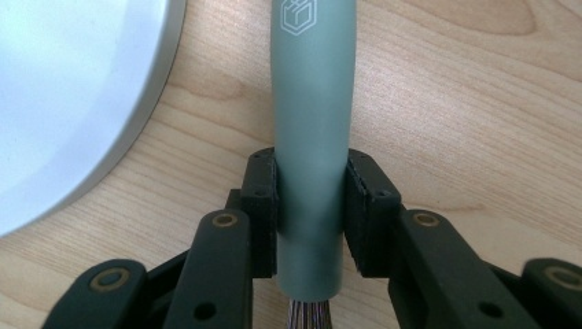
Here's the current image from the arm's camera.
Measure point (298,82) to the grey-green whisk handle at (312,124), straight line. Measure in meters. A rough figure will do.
0.01 metres

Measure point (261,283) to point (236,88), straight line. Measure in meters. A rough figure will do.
0.08 metres

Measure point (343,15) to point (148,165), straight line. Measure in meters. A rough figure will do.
0.08 metres

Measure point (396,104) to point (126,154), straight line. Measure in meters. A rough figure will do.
0.10 metres

